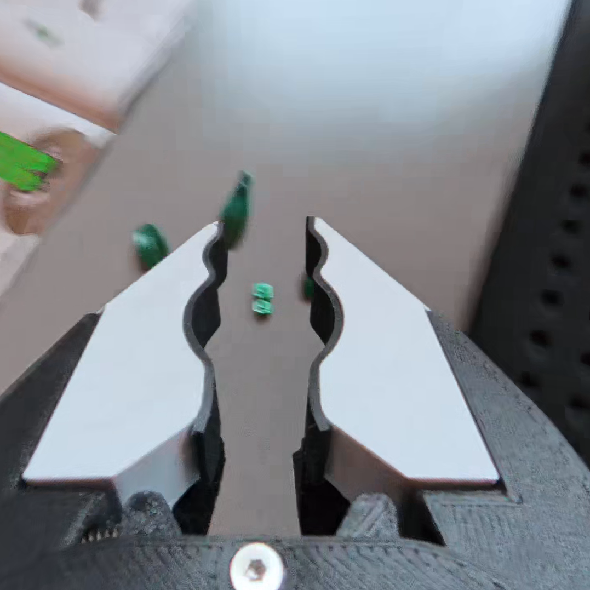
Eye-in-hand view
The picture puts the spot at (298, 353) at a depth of 23.6 centimetres.
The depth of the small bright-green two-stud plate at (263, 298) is 23.9 centimetres.
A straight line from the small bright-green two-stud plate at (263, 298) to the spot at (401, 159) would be 12.0 centimetres long.
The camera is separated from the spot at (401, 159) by 26.5 centimetres.
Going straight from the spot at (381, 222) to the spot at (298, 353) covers 8.9 centimetres.
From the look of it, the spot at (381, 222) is 25.5 centimetres from the camera.
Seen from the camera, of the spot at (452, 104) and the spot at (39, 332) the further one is the spot at (452, 104).
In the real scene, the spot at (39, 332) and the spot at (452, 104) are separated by 27.8 centimetres, point to point.
